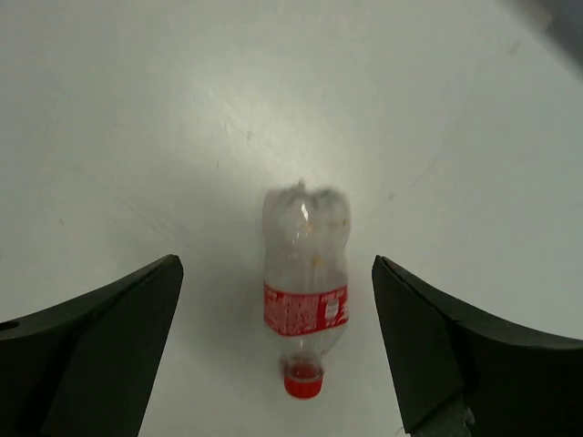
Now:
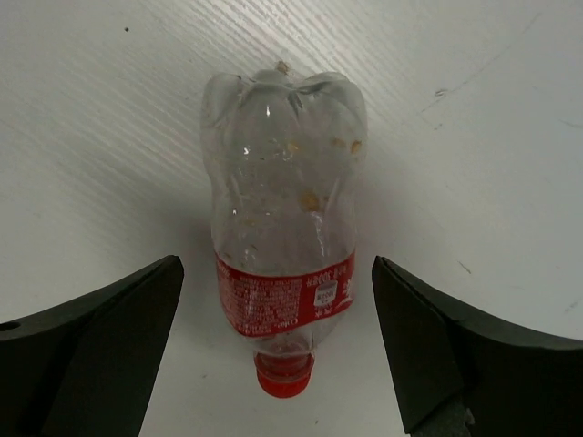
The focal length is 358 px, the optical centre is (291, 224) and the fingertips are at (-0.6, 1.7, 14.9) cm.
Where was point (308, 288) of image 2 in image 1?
[322, 303]
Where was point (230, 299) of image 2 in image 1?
[275, 312]
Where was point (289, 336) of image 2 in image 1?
[309, 342]
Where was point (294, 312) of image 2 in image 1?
[314, 320]
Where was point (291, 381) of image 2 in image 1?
[310, 383]
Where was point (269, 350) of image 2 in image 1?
[294, 356]
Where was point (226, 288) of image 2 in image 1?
[273, 306]
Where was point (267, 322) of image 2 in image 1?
[298, 325]
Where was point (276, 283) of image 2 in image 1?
[304, 298]
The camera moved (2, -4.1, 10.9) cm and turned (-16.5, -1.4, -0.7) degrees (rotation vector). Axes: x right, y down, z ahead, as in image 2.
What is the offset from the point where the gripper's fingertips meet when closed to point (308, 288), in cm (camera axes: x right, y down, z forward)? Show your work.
Same point in image 1: (322, 303)
Lens distortion: small
Corrected for the turn = (322, 303) rotated by (16.5, 1.4, 0.7) degrees = (330, 199)
Disparity in y = 199 − 288 = -89 px
Pixels from centre = 199 − 224 = -25 px
Depth = (focal length × move down − pixels from centre × move ahead) ÷ disparity = (358 × (-4.1) − (-25) × 10.9) ÷ (-89) = (-1467.8 − (-272.5)) ÷ (-89) = -1195.3 ÷ (-89) = 13.4 cm
Right of the camera = (x − centre x) × depth ÷ focal length = (308 − 291) × 13.4 ÷ 358 = 0.6 cm
Down from the camera = (y − centre y) × depth ÷ focal length = (288 − 224) × 13.4 ÷ 358 = 2.4 cm
Offset = (right, down, depth) − fingertips = (0.6, 2.4, 13.4) − (-0.6, 1.7, 14.9) = (1.2, 0.7, -1.5) cm
Between the fingers? yes
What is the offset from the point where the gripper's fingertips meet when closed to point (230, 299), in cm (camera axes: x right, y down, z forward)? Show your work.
Same point in image 1: (275, 312)
Lens distortion: small
Corrected for the turn = (275, 312) rotated by (16.5, 1.4, 0.7) degrees = (284, 207)
Disparity in y = 207 − 299 = -92 px
Pixels from centre = 207 − 224 = -17 px
Depth = (focal length × move down − pixels from centre × move ahead) ÷ disparity = (358 × (-4.1) − (-17) × 10.9) ÷ (-92) = (-1467.8 − (-185.3)) ÷ (-92) = -1282.5 ÷ (-92) = 13.9 cm
Right of the camera = (x − centre x) × depth ÷ focal length = (230 − 291) × 13.9 ÷ 358 = -2.4 cm
Down from the camera = (y − centre y) × depth ÷ focal length = (299 − 224) × 13.9 ÷ 358 = 2.9 cm
Offset = (right, down, depth) − fingertips = (-2.4, 2.9, 13.9) − (-0.6, 1.7, 14.9) = (-1.8, 1.2, -1.0) cm
Between the fingers? yes
